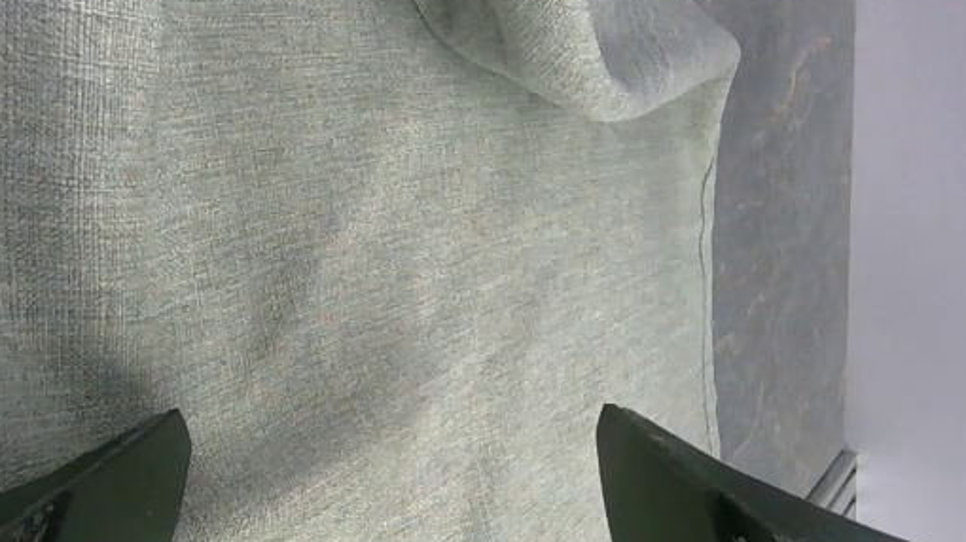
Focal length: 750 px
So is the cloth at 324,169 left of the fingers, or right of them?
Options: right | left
left
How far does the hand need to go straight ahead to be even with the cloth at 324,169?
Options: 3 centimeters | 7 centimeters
7 centimeters
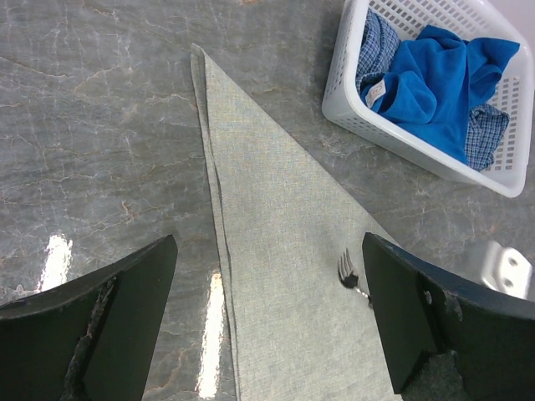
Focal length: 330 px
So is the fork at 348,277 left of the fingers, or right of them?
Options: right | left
right
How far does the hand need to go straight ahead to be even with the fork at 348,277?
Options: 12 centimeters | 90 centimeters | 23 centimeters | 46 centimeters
12 centimeters
